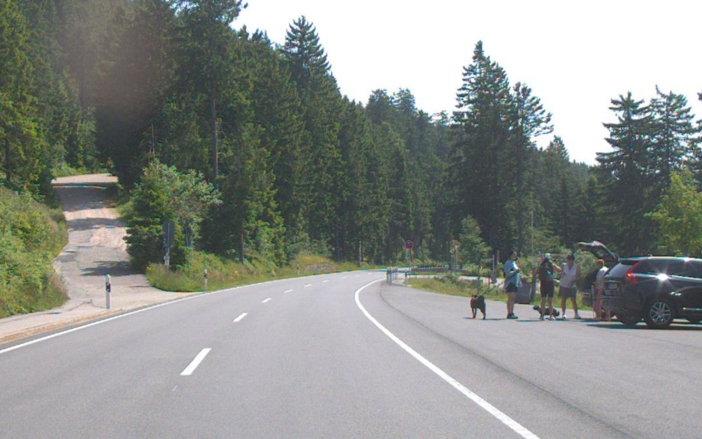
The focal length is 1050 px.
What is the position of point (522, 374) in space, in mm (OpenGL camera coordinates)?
(2242, -1941, -13923)

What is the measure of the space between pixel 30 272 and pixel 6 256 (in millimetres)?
950

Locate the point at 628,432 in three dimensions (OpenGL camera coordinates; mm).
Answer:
(2425, -1789, -9384)

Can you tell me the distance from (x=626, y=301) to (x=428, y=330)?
6.10 m

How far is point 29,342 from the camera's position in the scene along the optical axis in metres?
19.0

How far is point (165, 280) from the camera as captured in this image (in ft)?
172

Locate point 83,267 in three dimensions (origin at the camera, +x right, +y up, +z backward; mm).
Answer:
(-15063, -2576, -58438)

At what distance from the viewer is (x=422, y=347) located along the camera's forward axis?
18.0 meters

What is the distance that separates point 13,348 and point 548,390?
983 cm

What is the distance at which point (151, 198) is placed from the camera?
191ft

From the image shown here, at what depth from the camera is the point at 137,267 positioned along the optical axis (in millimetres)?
58244

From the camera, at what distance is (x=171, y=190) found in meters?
59.8

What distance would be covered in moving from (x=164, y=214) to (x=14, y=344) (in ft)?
132

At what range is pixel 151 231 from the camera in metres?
57.2

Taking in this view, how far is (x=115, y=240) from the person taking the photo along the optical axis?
71274 millimetres

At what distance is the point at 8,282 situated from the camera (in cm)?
3270
